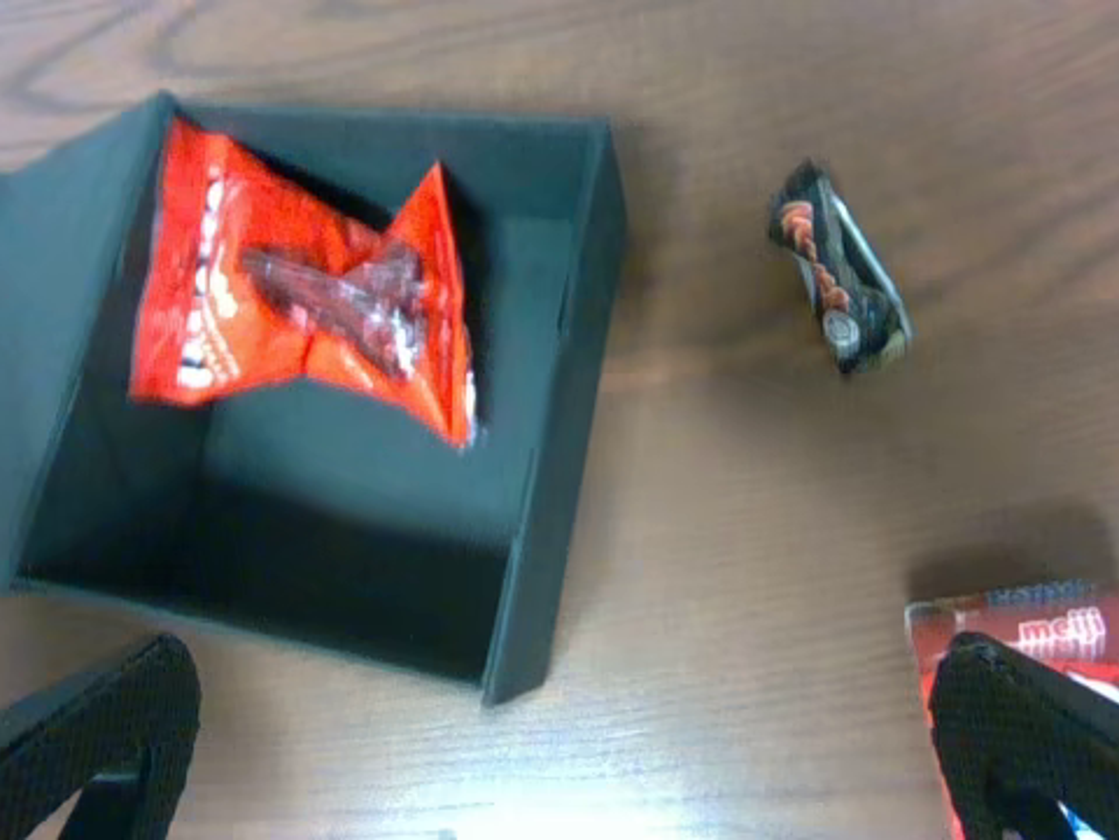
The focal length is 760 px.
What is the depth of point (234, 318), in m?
0.300
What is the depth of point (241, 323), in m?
0.301
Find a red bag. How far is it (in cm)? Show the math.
Position in the image: (292, 292)
Opposite edges: (151, 258), (462, 304)
Apparent size = sqrt((462 - 151)**2 + (304 - 258)**2) = 314 px
True size ~ 12.5 cm
Depth = focal length * true size / apparent size = 760 * 12.5 / 314 = 30.3 cm
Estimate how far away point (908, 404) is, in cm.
29.6
